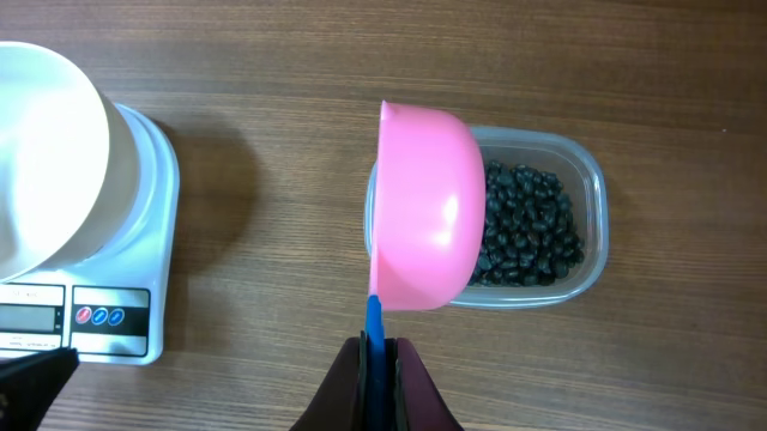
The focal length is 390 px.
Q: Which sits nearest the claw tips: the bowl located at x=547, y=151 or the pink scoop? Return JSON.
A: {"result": "pink scoop"}
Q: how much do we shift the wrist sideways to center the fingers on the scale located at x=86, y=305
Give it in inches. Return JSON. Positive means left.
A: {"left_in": 9.5}
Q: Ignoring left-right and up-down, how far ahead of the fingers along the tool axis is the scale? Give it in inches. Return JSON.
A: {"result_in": 7.2}
